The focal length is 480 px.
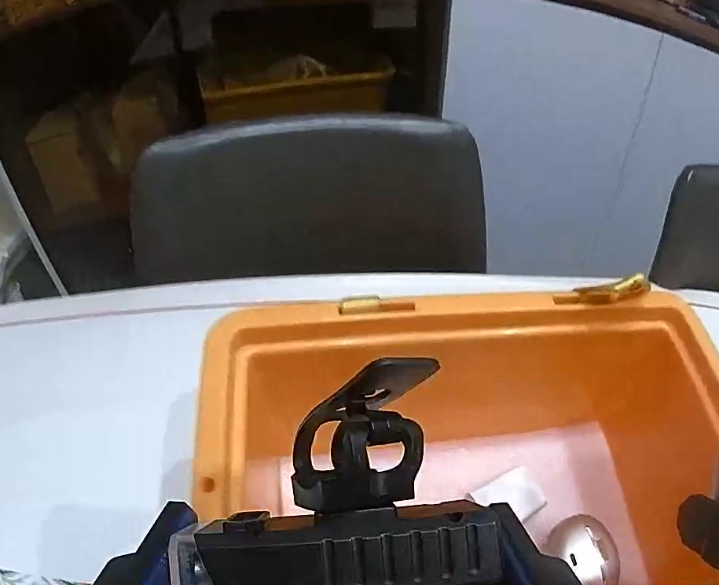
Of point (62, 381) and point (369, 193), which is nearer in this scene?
point (62, 381)

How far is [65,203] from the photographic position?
3.146ft

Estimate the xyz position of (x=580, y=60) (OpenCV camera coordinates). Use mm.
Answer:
(369, -409, 695)

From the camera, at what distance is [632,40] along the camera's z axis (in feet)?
2.16

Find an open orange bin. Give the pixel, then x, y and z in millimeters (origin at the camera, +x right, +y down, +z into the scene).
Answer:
[221,418], at (-61, 55, 204)

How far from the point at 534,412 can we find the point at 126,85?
996 mm

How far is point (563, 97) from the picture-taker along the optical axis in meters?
0.75

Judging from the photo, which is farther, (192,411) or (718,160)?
(718,160)

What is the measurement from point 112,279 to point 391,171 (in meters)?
0.89

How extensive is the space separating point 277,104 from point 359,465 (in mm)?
856

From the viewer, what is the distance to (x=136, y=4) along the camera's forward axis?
100.0 centimetres

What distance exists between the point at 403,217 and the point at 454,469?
283mm

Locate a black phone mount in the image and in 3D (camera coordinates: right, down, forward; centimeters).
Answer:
(343, 560), at (-0.3, 5.5, 8.8)

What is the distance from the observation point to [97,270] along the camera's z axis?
1076 mm

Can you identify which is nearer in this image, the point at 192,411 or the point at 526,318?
the point at 526,318

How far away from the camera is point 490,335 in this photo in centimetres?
25.8

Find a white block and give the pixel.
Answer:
[512,493]

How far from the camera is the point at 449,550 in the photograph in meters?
0.09

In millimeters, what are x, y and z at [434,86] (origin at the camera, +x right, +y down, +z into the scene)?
(123, -340, 736)

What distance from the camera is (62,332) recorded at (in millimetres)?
430
